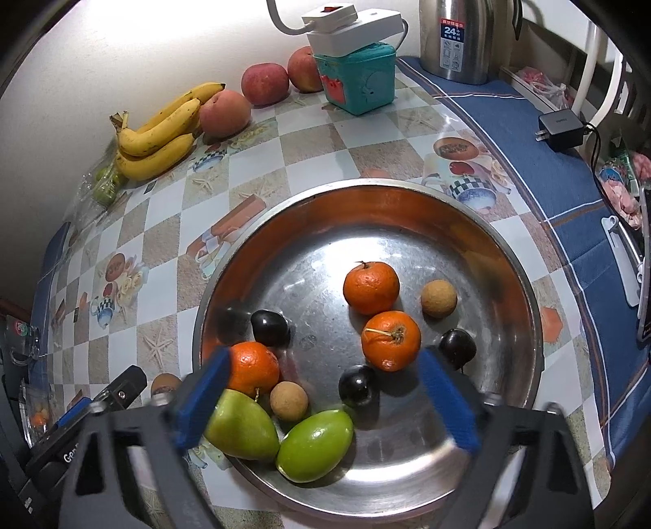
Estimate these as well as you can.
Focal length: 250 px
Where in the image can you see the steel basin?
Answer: column 317, row 252
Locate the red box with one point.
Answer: not in frame
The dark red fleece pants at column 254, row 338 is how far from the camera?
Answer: no dark red fleece pants visible
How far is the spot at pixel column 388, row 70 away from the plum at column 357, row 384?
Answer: around 32.1 cm
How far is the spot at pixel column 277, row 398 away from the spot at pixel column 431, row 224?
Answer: around 16.4 cm
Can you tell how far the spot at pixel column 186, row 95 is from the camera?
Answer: around 26.3 cm
